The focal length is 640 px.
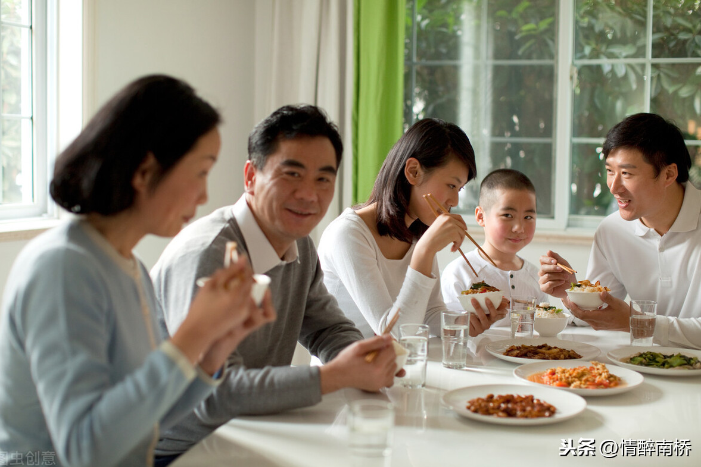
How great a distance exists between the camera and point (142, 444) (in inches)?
44.2

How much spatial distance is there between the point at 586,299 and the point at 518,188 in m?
0.77

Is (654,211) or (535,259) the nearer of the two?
(654,211)

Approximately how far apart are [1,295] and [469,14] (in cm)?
314

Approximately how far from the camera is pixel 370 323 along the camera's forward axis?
2043mm

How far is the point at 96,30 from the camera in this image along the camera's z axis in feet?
10.2

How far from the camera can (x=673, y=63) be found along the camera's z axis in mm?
3795

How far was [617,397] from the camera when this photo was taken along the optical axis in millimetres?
1476

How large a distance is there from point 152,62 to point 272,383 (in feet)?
8.89

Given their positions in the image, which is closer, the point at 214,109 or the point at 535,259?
the point at 214,109

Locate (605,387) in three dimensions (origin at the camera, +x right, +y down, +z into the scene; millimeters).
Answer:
(587, 356, 1479)

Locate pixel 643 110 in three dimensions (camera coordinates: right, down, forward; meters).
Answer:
(1.76, -0.74, 3.86)

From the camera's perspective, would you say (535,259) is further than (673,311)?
Yes

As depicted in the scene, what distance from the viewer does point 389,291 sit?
228 cm

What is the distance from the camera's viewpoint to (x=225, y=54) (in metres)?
4.16

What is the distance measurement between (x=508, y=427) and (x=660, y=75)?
3251 mm

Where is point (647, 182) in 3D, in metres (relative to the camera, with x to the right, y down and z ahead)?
(1.11, -0.19, 2.40)

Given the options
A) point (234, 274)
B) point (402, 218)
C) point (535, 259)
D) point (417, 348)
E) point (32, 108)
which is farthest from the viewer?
point (535, 259)

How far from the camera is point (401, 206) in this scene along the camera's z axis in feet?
7.45

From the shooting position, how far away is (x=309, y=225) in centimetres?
158

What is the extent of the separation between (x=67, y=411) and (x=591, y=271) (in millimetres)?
2249

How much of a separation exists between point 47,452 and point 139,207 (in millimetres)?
431

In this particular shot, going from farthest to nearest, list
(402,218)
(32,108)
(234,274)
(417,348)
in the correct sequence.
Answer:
1. (32,108)
2. (402,218)
3. (417,348)
4. (234,274)
